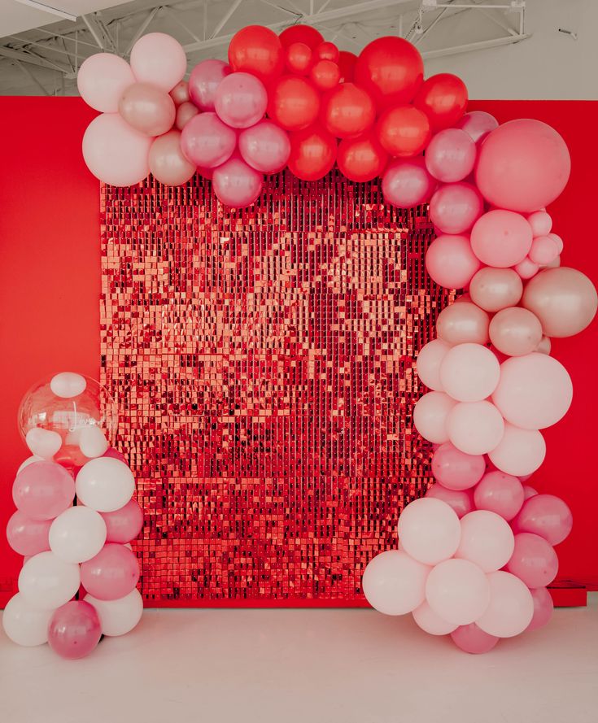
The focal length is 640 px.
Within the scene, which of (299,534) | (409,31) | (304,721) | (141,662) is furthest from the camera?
(409,31)

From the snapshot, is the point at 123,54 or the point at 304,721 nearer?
the point at 304,721

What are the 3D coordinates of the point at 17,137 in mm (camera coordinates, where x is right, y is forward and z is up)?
(-1396, 3148, 1113)

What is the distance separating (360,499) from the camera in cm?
316

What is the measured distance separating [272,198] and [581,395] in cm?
186

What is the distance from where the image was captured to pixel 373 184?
3.14 m

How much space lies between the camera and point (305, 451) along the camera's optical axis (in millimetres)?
3152

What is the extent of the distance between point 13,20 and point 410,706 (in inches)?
156

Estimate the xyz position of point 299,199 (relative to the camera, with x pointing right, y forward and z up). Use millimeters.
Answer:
(4, 3139, 800)

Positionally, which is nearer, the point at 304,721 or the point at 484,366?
the point at 304,721

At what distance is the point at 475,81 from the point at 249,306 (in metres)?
4.95

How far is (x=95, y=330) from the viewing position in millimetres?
3172

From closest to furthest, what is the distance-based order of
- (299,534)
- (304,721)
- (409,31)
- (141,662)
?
(304,721) < (141,662) < (299,534) < (409,31)

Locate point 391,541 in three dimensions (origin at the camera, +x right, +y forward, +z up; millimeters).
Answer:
(460, 3152, -893)

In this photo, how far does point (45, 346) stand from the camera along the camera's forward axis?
318cm

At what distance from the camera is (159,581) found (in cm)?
313

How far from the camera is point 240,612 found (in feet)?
10.2

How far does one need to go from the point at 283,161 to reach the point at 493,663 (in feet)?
7.36

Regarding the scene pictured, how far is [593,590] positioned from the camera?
328cm

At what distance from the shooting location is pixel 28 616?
263cm

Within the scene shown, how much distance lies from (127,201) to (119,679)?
2129 millimetres

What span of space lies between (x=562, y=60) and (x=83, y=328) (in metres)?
5.52
